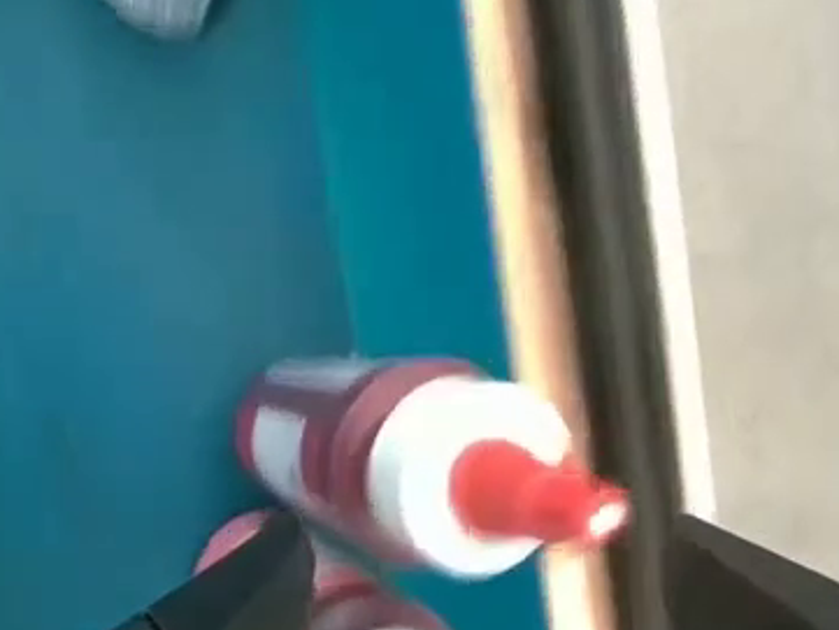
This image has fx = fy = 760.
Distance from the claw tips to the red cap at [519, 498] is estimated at 1.0 cm.
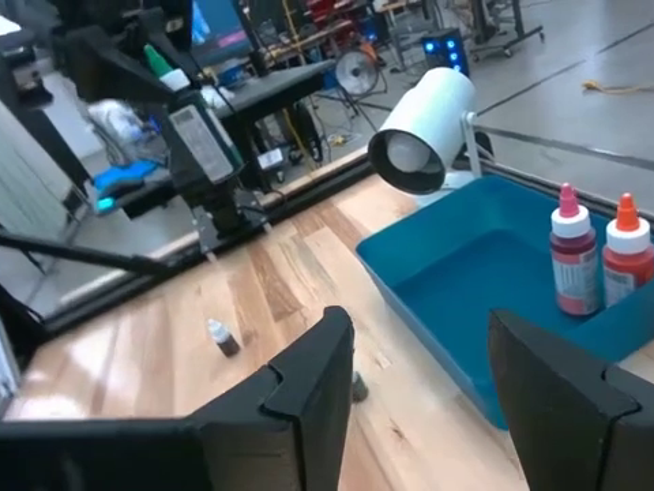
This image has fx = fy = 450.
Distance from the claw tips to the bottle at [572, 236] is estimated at 27.8 cm.
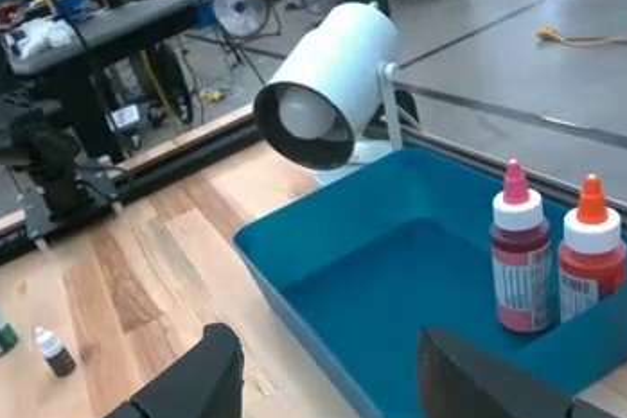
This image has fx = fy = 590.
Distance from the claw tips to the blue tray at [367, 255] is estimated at 42.4 cm.
